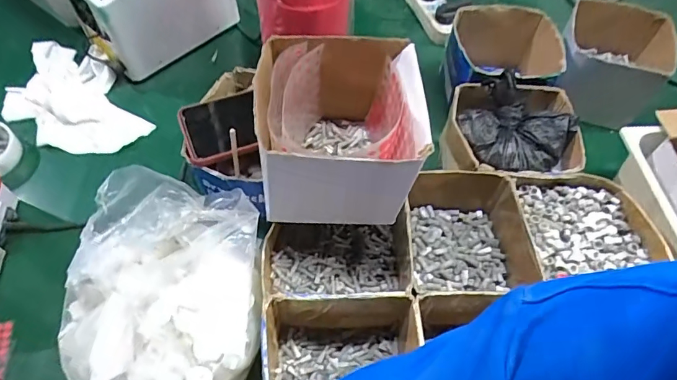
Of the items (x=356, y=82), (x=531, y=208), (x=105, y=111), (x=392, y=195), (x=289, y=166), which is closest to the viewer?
(x=289, y=166)

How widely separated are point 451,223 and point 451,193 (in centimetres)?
3.8

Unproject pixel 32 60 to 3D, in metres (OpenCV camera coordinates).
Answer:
(-0.478, -0.203, 0.697)

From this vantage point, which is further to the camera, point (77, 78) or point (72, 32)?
point (72, 32)

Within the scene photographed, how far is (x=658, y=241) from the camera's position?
0.45 meters

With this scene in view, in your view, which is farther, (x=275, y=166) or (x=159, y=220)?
(x=159, y=220)

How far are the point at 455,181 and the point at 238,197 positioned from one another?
0.773 ft

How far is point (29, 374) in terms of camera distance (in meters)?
0.47

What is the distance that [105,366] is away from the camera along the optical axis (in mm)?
347

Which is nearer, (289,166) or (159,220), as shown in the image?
(289,166)

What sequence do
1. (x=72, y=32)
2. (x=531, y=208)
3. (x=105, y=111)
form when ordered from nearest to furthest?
1. (x=531, y=208)
2. (x=105, y=111)
3. (x=72, y=32)

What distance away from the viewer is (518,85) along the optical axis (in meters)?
0.55

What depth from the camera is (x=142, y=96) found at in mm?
716

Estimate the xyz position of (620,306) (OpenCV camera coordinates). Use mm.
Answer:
(115, 48, 182)

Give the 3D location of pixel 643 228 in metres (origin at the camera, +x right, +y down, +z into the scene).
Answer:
(0.319, 0.041, 0.468)

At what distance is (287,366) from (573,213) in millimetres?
347

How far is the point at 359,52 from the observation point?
0.40 metres

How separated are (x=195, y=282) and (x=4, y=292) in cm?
29.6

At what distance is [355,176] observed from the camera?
358 mm

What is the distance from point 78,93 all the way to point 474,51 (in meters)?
0.60

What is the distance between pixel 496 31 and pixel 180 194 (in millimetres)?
526

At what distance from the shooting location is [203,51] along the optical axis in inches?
30.01

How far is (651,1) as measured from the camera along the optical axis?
0.83m
